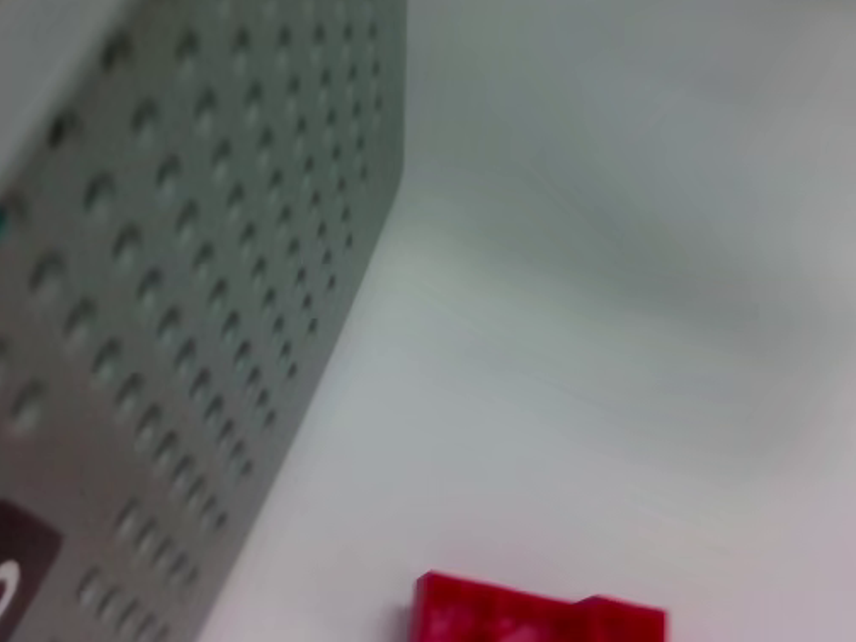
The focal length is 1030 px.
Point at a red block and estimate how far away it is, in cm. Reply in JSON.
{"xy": [458, 612], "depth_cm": 19.8}
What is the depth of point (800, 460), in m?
0.22
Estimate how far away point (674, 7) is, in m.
0.29
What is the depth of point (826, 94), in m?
0.27
